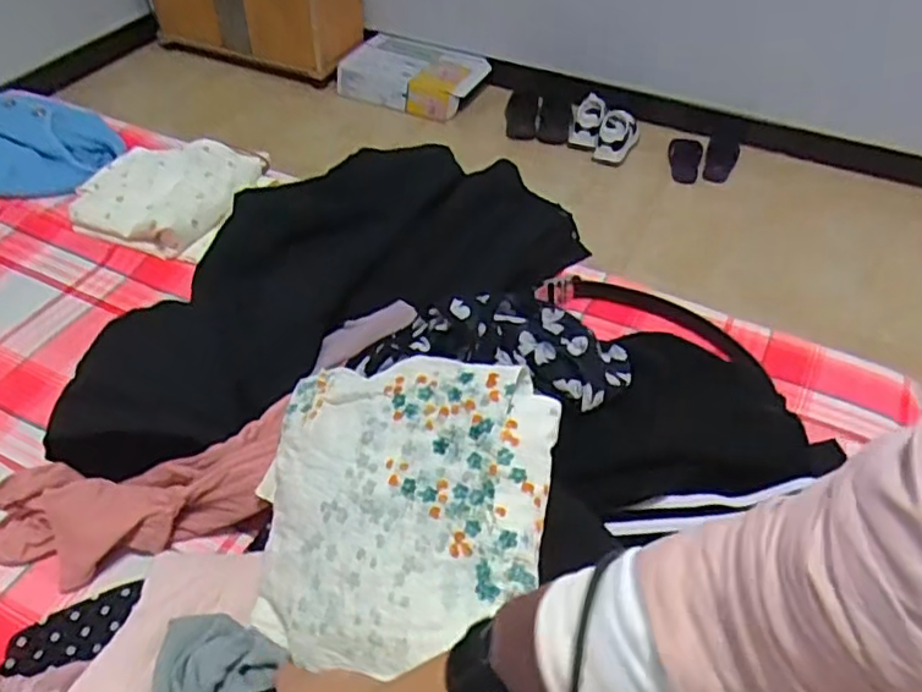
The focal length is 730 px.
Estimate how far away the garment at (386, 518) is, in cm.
58.1
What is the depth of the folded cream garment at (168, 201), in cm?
118.1
